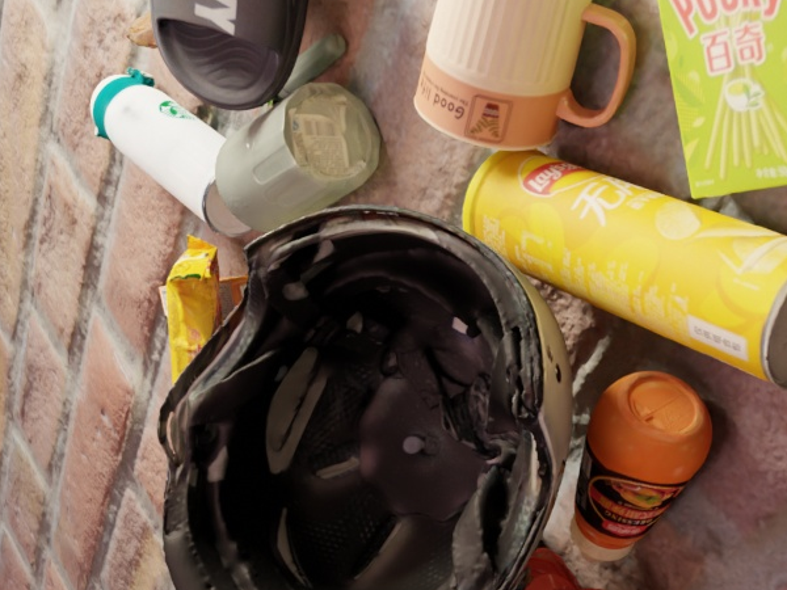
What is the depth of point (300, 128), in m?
0.825
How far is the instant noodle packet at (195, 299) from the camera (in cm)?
101.3
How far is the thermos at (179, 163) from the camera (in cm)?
102.7
